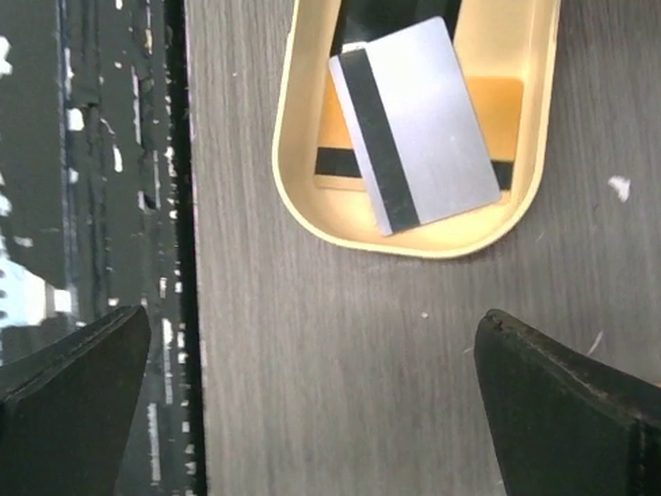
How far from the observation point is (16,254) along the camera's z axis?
0.30 meters

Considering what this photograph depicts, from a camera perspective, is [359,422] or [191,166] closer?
[359,422]

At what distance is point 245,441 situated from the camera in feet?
0.90

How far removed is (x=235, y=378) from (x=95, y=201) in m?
0.12

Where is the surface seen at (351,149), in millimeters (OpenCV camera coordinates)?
(9, -44, 263)

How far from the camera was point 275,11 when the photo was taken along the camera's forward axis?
28.4 centimetres

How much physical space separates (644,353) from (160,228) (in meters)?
0.22

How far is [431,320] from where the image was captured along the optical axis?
0.26 m

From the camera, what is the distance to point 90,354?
0.11 metres

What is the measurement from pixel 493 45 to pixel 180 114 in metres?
0.15

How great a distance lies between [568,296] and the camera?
0.24 metres

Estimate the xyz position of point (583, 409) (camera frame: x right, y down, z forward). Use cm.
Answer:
(3.8, 2.4, 8.9)

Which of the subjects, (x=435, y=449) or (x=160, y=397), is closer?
(x=435, y=449)

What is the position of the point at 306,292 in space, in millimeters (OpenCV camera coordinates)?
(-11, 20, 271)

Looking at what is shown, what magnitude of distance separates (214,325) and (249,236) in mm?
46

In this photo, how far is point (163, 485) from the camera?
0.923ft

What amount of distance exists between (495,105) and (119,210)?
0.613ft

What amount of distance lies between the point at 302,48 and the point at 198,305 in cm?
13.0

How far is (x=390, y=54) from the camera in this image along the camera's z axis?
0.26 metres

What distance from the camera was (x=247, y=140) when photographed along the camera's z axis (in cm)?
28.2
